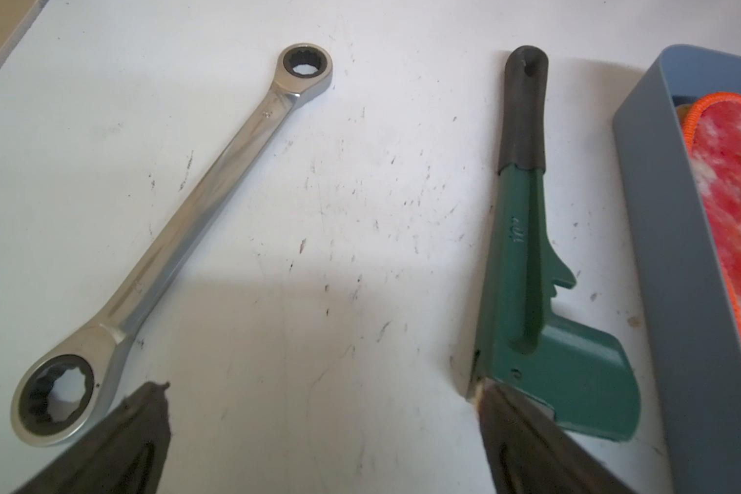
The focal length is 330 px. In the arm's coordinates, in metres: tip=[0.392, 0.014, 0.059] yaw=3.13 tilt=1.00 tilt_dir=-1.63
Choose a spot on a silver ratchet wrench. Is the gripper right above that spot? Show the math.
Silver ratchet wrench: pixel (185, 226)
Spot straight below the gripper: (318, 405)
Gap right in the picture ≈ -0.068 m
Gap up in the picture ≈ 0.073 m
Picture right, in the arm's axes = (cos(yaw), sin(yaw)) = (cos(3.13), sin(3.13)) = (-1.000, 0.012)
Picture up, in the arm's axes = (-sin(yaw), cos(yaw)) = (-0.012, -1.000)
Move = gap right · picture right + gap up · picture up = -0.068 · (-1.000, 0.012) + 0.073 · (-0.012, -1.000) = (0.067, -0.074) m
Target = tip + move = (0.392, 0.014) + (0.067, -0.074) = (0.459, -0.060) m
Distance to move = √(0.067² + (-0.074)²) = 0.100 m
Lined up (within 0.02 m)? 0.100 ≥ 0.02, so no
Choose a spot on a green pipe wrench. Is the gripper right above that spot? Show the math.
Green pipe wrench: pixel (519, 252)
Spot straight below the gripper: (318, 405)
Gap right in the picture ≈ 0.096 m
Gap up in the picture ≈ 0.060 m
Picture right, in the arm's axes = (cos(yaw), sin(yaw)) = (cos(3.13), sin(3.13)) = (-1.000, 0.012)
Picture up, in the arm's axes = (-sin(yaw), cos(yaw)) = (-0.012, -1.000)
Move = gap right · picture right + gap up · picture up = 0.096 · (-1.000, 0.012) + 0.060 · (-0.012, -1.000) = (-0.097, -0.059) m
Target = tip + move = (0.392, 0.014) + (-0.097, -0.059) = (0.295, -0.045) m
Distance to move = √((-0.097)² + (-0.059)²) = 0.114 m
Lined up (within 0.02 m)? 0.114 ≥ 0.02, so no
